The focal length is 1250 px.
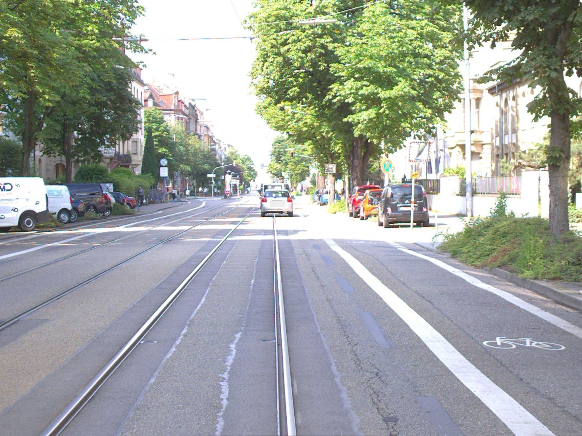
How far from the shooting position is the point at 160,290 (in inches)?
751

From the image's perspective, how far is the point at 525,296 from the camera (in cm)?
1948

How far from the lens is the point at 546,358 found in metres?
12.1

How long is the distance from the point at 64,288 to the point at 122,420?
11.7 m

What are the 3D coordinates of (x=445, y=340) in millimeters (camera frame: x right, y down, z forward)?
(1653, 1299, 13329)

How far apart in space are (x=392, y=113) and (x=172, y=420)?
47.6m

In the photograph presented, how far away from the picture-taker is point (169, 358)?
11.6 meters

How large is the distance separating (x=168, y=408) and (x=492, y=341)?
5.49m

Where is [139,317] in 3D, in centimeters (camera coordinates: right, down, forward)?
(-187, 122, 1532)

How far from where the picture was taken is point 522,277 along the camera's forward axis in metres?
21.7

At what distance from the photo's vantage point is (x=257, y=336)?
524 inches

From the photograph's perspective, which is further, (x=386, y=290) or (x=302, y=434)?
(x=386, y=290)

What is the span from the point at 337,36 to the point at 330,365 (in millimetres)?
55910

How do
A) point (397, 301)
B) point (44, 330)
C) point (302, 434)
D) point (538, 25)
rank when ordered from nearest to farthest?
point (302, 434), point (44, 330), point (397, 301), point (538, 25)

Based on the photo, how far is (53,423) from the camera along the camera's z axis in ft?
27.4

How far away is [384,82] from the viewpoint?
54480 mm

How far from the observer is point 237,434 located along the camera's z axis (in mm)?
7877

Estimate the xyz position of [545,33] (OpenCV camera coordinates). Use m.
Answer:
(4.52, -3.25, 22.10)

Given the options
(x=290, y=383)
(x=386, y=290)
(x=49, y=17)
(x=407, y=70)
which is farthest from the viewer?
(x=407, y=70)

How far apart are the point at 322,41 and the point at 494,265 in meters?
43.3

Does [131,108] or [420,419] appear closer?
[420,419]

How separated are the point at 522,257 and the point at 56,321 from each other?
31.7 ft

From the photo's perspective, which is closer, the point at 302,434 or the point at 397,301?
the point at 302,434
